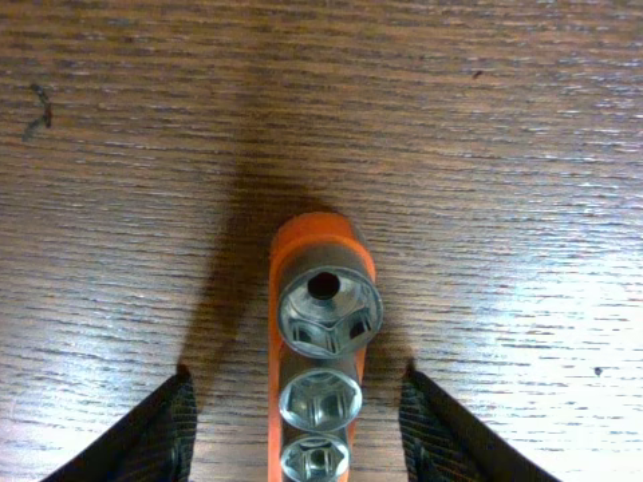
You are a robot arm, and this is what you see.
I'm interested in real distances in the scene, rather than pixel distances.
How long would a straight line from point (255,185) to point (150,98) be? About 2.3 cm.
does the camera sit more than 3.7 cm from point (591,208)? Yes.
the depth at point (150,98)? About 7.3 cm.
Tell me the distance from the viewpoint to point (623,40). About 7.3 cm.
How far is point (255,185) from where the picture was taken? About 7.9 cm.
